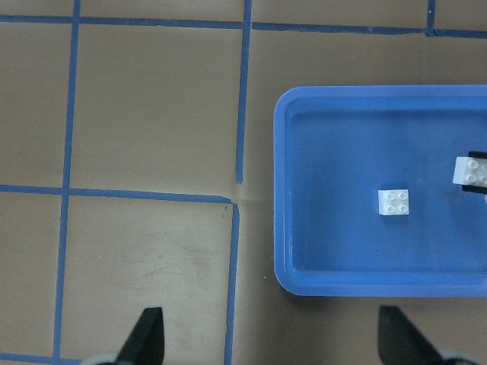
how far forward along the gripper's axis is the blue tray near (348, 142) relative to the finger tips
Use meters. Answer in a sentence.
Along where the gripper points, the separation between its tips and the blue tray near (348, 142) is 0.328 m.
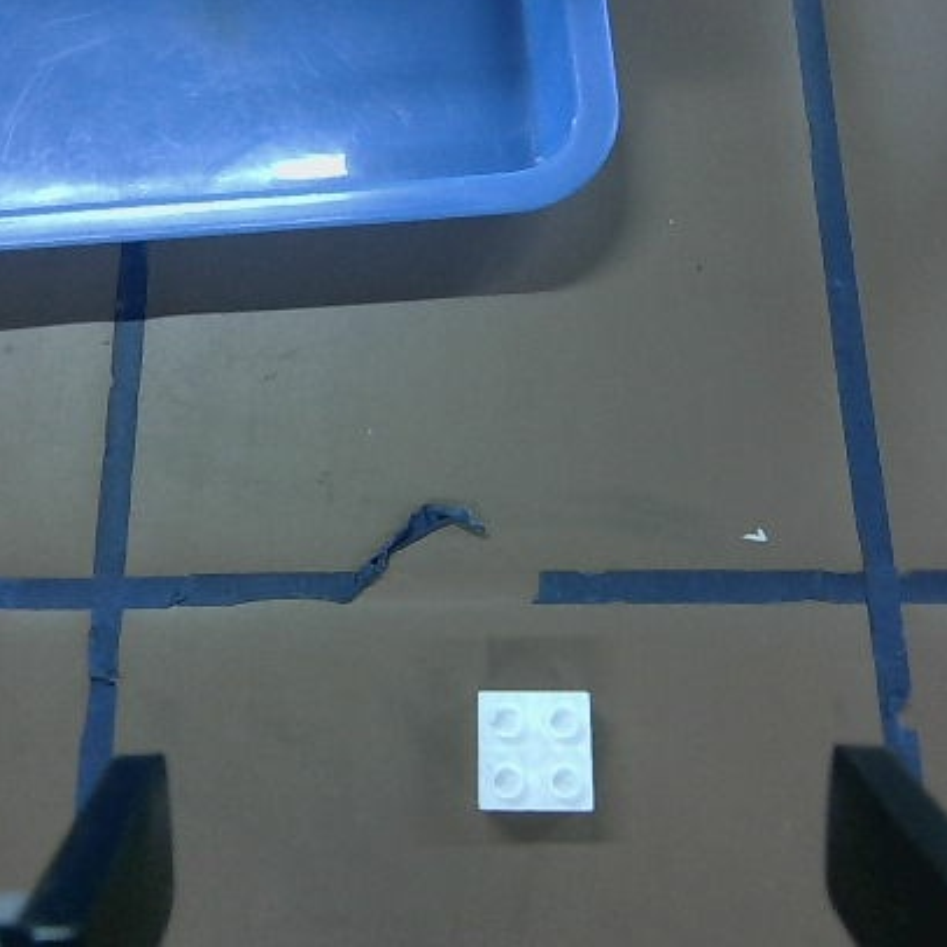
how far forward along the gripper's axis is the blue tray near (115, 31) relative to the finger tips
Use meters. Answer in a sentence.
Along where the gripper points, the separation between its tips and the blue tray near (115, 31) is 0.257 m.
